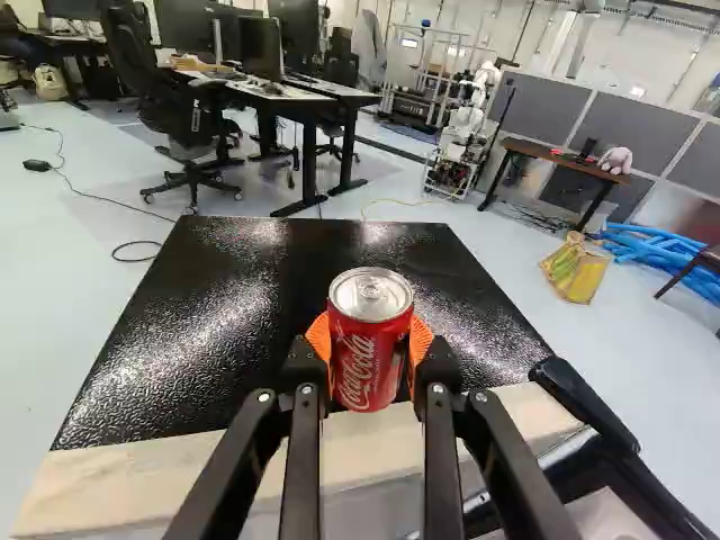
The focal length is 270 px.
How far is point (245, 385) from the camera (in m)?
0.233
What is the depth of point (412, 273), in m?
0.392
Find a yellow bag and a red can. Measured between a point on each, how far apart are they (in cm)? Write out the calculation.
Yellow bag: pixel (574, 270), depth ≈ 179.1 cm
Red can: pixel (368, 298), depth ≈ 12.9 cm
Difference in the image plane ≈ 137.0 cm
Depth difference = 179.1 − 12.9 = 166.2 cm
Distance = √(difference in the image plane² + depth difference²) = √(137.0² + 166.2²) = 215.4 cm
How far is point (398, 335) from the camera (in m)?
0.130
